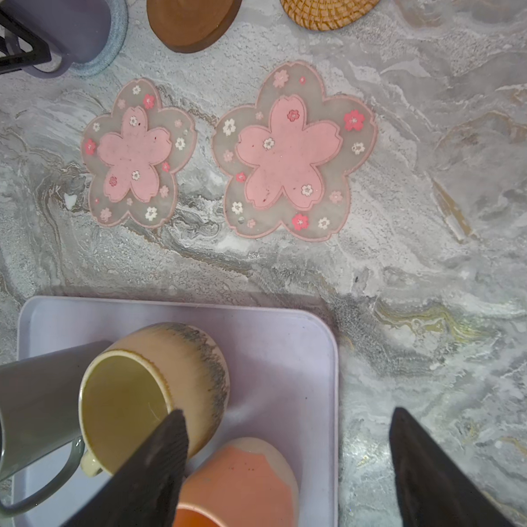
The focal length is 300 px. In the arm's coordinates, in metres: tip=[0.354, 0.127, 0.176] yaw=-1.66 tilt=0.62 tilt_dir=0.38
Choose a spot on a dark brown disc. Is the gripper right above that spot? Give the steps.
Dark brown disc: pixel (188, 23)
Where the gripper would land: (343, 336)
Offset right in the picture ≈ -0.146 m
Offset up in the picture ≈ 0.288 m
Picture right, in the arm's axes = (cos(yaw), sin(yaw)) = (cos(-1.66), sin(-1.66)) = (-0.089, -0.996)
Picture up, in the arm's axes = (-sin(yaw), cos(yaw)) = (0.996, -0.089)
Move = offset right × picture right + offset up × picture up = -0.146 × (-0.089, -0.996) + 0.288 × (0.996, -0.089) = (0.300, 0.120) m
Target = tip + move = (0.354, 0.127) + (0.300, 0.120) = (0.654, 0.247) m
Length of the move = √(0.300² + 0.120²) = 0.323 m
Lined up (within 0.02 m)? 0.323 ≥ 0.02, so no
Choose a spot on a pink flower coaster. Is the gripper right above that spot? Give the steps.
Pink flower coaster: pixel (290, 145)
Where the gripper would land: (343, 336)
Offset right in the picture ≈ -0.043 m
Offset up in the picture ≈ 0.159 m
Picture right, in the arm's axes = (cos(yaw), sin(yaw)) = (cos(-1.66), sin(-1.66)) = (-0.089, -0.996)
Picture up, in the arm's axes = (-sin(yaw), cos(yaw)) = (0.996, -0.089)
Move = offset right × picture right + offset up × picture up = -0.043 × (-0.089, -0.996) + 0.159 × (0.996, -0.089) = (0.162, 0.029) m
Target = tip + move = (0.354, 0.127) + (0.162, 0.029) = (0.516, 0.156) m
Length of the move = √(0.162² + 0.029²) = 0.165 m
Lined up (within 0.02 m)? 0.165 ≥ 0.02, so no
